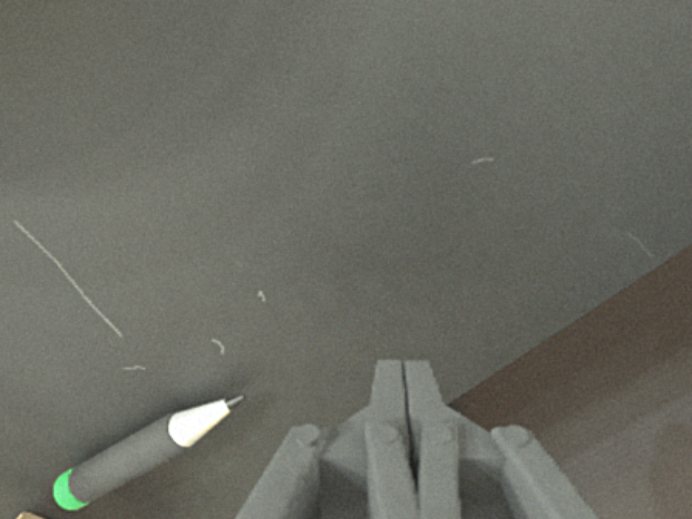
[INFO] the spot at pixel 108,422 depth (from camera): 0.192 meters
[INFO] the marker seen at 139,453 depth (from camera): 0.179 meters
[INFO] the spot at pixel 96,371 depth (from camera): 0.179 meters
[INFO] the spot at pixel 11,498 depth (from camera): 0.213 meters
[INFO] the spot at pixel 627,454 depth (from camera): 0.409 meters
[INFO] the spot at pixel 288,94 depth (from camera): 0.134 meters
